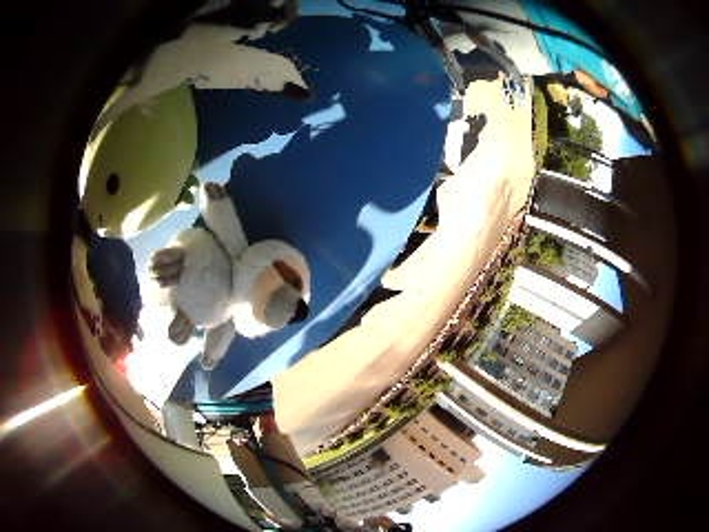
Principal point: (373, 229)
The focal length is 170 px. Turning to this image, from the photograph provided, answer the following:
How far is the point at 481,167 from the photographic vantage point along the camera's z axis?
203.7 cm

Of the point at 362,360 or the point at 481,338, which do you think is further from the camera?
the point at 481,338

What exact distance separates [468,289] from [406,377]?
2.659 meters

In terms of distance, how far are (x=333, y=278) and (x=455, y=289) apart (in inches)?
130.29

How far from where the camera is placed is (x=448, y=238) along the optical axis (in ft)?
6.707

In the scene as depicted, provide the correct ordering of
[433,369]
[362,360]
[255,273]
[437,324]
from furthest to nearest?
1. [433,369]
2. [437,324]
3. [362,360]
4. [255,273]

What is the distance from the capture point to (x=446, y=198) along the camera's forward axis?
1.706 m

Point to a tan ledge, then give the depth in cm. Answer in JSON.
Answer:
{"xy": [444, 267], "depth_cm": 226.1}

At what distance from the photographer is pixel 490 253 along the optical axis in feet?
12.646

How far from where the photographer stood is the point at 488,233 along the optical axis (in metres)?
3.173

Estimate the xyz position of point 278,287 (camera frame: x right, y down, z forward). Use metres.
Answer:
(-0.066, 0.030, 0.108)

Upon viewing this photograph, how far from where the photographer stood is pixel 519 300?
470.5 cm

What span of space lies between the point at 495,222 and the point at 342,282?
166.53 inches

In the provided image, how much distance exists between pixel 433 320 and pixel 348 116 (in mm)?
3309

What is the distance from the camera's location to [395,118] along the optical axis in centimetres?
18.5

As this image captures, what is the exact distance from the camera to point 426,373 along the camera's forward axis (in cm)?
380.4

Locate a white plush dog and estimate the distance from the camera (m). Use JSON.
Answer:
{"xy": [227, 284], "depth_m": 0.092}

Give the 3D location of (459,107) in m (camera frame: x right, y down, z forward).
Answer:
(0.344, -0.535, 0.474)

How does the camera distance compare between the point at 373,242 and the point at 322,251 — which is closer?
the point at 322,251
